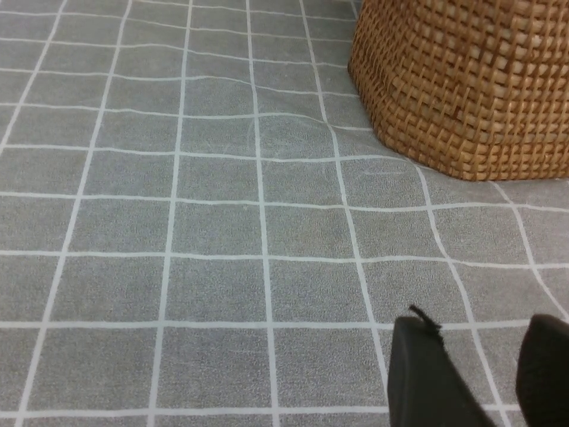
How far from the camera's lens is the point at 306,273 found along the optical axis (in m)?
0.260

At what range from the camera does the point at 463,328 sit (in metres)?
0.249

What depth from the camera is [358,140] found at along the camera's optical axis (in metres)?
0.344

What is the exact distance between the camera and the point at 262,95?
0.369 meters

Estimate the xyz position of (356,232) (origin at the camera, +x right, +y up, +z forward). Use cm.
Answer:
(3.8, -1.0, 28.4)

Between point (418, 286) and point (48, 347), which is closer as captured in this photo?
point (48, 347)

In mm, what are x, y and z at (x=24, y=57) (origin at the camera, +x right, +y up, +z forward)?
(-176, 105, 361)

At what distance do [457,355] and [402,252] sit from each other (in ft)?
0.197

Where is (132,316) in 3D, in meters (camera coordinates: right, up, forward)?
(-0.065, -0.045, 0.229)

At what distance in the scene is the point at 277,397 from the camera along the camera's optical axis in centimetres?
21.2

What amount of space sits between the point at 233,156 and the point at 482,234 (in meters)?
0.147

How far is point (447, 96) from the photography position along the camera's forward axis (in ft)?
1.003

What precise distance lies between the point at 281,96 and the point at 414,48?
0.325 ft

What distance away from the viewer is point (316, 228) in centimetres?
28.2

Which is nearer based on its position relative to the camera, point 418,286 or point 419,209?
point 418,286

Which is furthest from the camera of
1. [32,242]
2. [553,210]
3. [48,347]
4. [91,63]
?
[91,63]

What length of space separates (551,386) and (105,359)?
0.544 ft

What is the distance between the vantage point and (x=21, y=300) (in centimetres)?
22.6

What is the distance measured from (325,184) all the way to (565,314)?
138 millimetres

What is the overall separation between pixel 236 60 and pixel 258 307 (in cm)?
22.3

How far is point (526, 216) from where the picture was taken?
1.021 ft

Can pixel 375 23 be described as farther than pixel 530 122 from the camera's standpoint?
Yes

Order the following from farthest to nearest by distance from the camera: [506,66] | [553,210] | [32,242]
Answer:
[553,210] > [506,66] > [32,242]
